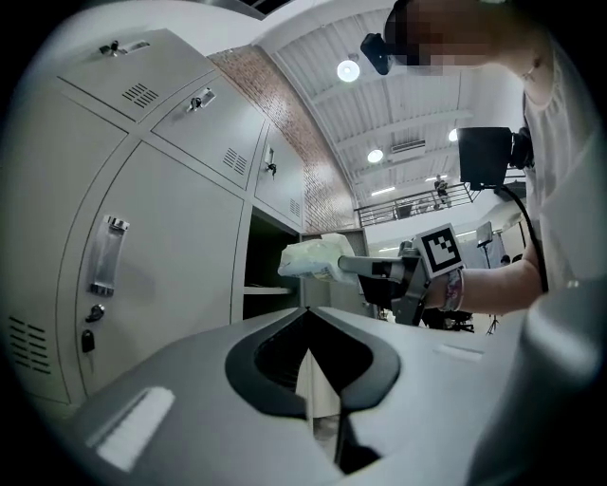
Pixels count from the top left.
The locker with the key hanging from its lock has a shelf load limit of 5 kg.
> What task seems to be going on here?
Moving an item into or out of a locker
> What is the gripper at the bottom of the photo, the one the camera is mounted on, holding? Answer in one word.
Nothing
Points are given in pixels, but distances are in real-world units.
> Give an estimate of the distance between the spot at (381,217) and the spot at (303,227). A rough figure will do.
18 ft
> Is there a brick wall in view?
Yes, above the lockers
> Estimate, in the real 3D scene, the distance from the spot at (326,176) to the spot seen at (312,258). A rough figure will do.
9 ft
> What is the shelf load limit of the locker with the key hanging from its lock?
5 kg
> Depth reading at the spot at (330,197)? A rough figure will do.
9 ft
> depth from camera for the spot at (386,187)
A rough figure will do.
18 ft
